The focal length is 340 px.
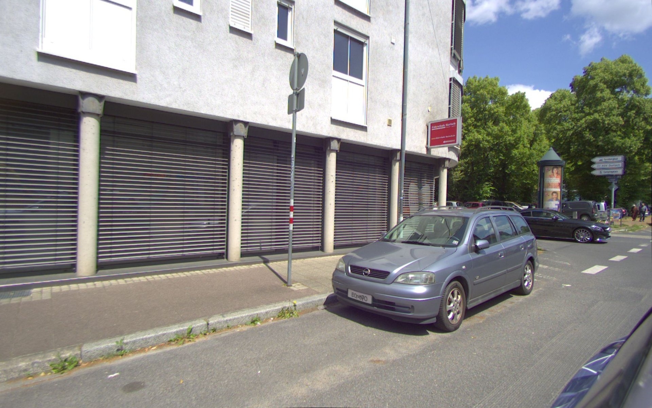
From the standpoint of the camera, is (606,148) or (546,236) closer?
(546,236)

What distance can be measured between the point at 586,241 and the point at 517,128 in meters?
30.4

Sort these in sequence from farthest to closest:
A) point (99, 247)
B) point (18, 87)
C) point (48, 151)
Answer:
1. point (99, 247)
2. point (48, 151)
3. point (18, 87)

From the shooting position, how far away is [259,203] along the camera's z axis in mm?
7443

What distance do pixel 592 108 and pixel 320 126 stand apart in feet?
104

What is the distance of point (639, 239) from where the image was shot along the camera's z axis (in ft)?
49.6

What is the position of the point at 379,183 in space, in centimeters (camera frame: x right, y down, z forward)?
(165, -45, 971)

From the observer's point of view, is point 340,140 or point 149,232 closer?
point 149,232

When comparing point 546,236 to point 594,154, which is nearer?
point 546,236

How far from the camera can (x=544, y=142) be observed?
1732 inches

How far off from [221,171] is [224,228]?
44.8 inches

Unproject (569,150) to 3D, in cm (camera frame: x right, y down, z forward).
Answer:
(2301, -441, 3127)

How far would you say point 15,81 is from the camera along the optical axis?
15.7ft

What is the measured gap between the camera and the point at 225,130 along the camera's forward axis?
6775 millimetres

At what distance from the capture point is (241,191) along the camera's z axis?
698 cm

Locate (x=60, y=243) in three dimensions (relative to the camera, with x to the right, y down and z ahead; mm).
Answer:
(-4169, 664, 5387)

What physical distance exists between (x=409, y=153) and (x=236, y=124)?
19.0 feet

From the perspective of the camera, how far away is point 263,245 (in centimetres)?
741

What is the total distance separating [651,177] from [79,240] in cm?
6075

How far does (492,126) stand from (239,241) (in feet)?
128

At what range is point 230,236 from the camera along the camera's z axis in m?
6.68

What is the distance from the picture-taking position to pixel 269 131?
7388 mm

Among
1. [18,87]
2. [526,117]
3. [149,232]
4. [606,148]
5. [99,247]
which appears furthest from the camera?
[526,117]
